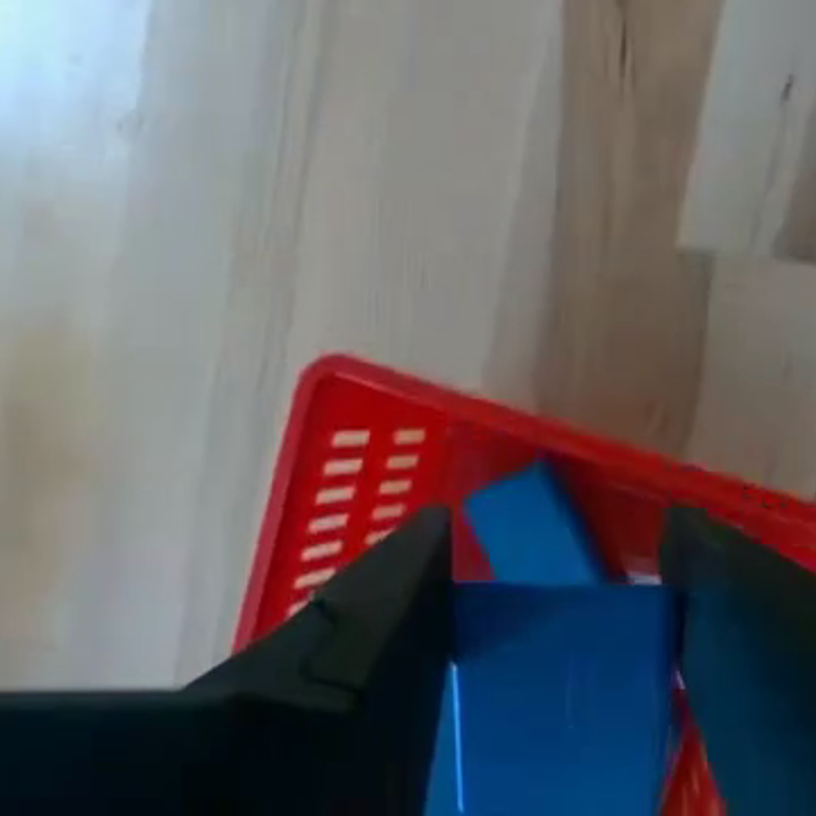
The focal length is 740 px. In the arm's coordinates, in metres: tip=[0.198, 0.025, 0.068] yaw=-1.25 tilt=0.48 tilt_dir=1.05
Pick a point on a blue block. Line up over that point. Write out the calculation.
Blue block: at (558, 683)
Going straight down, the gripper lands at: (562, 543)
Offset right in the image ≈ 0.004 m
Offset up in the image ≈ -0.015 m
Image right, in the arm's axes = (cos(yaw), sin(yaw)) = (cos(-1.25), sin(-1.25)) = (0.315, -0.949)
Image up, in the arm's axes = (-sin(yaw), cos(yaw)) = (0.949, 0.315)
Move = offset right · image right + offset up · image up = 0.004 · (0.315, -0.949) + (-0.015) · (0.949, 0.315) = (-0.013, -0.009) m
New position = tip + move = (0.198, 0.025) + (-0.013, -0.009) = (0.185, 0.016) m
Length of the move = √((-0.013)² + (-0.009)²) = 0.016 m
Lined up already (within 0.02 m)? 0.016 < 0.02, so yes
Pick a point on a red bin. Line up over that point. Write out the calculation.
Red bin: at (359, 463)
Going straight down, the gripper lands at: (562, 543)
Offset right in the image ≈ -0.060 m
Offset up in the image ≈ 0.007 m
Image right, in the arm's axes = (cos(yaw), sin(yaw)) = (cos(-1.25), sin(-1.25)) = (0.315, -0.949)
Image up, in the arm's axes = (-sin(yaw), cos(yaw)) = (0.949, 0.315)
Move = offset right · image right + offset up · image up = -0.060 · (0.315, -0.949) + 0.007 · (0.949, 0.315) = (-0.012, 0.059) m
New position = tip + move = (0.198, 0.025) + (-0.012, 0.059) = (0.186, 0.084) m
Length of the move = √((-0.012)² + 0.059²) = 0.060 m
Lined up already (within 0.02 m)? 0.060 ≥ 0.02, so no
